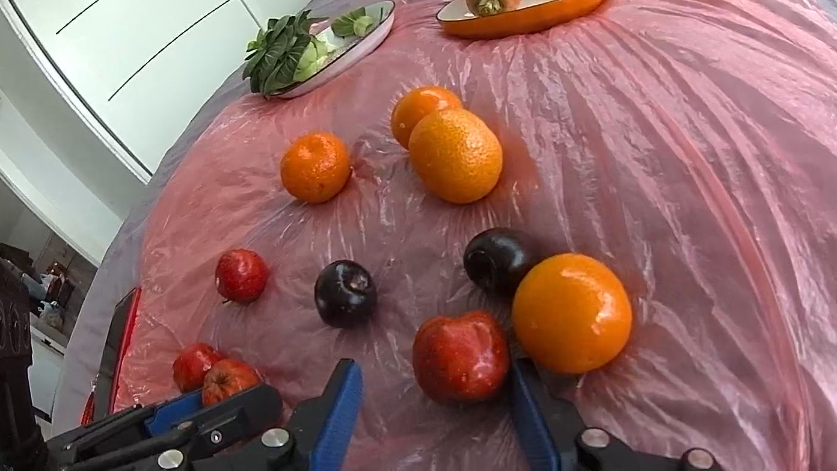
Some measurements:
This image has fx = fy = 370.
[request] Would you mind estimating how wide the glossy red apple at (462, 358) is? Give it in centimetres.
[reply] Around 3.0 centimetres.
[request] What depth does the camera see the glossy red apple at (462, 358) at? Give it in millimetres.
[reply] Around 104 millimetres.
